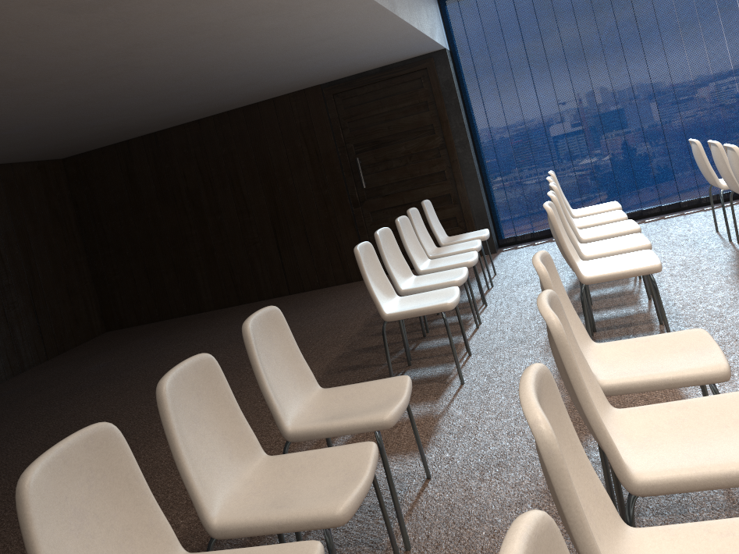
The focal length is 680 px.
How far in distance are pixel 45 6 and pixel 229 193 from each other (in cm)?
567

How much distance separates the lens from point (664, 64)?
7.31 meters

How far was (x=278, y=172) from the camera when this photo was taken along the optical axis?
8473mm

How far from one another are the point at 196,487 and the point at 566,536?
125 centimetres

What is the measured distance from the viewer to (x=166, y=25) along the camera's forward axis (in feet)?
12.6

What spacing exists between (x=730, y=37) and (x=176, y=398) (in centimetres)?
722

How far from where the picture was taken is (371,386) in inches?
117

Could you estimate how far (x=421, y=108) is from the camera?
7903mm

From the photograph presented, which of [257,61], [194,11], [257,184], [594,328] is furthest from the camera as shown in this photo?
[257,184]

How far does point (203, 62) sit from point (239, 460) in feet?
12.0

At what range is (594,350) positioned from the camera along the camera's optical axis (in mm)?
2697

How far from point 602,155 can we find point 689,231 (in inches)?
59.6

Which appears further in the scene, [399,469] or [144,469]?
[144,469]

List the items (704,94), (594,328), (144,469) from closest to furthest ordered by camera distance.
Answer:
1. (144,469)
2. (594,328)
3. (704,94)

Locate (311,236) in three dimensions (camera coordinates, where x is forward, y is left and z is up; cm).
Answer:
(855, 72, 51)

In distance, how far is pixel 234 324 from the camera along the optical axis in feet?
25.5

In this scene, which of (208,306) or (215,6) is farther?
(208,306)

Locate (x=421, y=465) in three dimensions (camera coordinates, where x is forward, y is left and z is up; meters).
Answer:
(3.26, -0.23, -0.84)

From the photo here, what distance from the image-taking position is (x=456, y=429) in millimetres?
3533

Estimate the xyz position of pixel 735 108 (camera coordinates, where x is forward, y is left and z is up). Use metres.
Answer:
(7.24, -3.97, 1.82)

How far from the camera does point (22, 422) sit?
19.3 feet

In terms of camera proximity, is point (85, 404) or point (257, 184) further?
point (257, 184)

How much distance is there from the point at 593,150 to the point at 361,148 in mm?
2705
